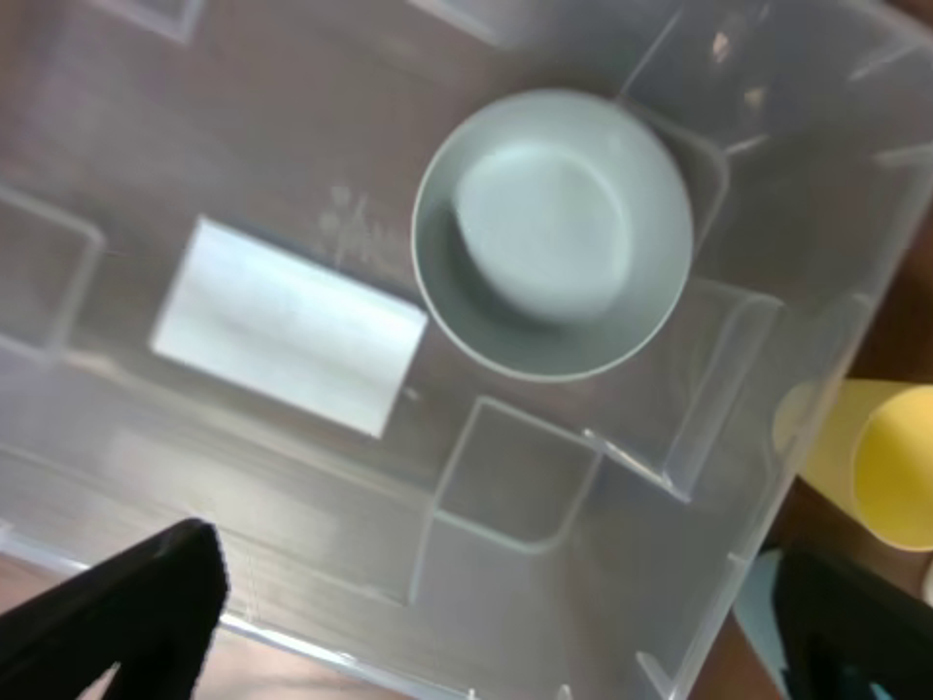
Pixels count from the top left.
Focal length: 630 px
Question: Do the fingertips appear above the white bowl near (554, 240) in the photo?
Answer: No.

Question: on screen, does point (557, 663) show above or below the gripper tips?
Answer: In the photo, point (557, 663) is below the gripper tips.

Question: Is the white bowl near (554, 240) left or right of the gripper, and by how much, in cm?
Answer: 3.2 cm right, approximately.

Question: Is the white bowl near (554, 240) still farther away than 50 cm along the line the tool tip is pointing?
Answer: no

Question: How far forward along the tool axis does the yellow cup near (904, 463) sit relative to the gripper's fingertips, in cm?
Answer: 18.9 cm forward.

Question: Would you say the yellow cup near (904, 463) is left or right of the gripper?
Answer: From what I can see, right.

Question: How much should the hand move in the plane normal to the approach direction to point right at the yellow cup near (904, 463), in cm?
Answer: You'd move 20.5 cm right and 11.1 cm down.

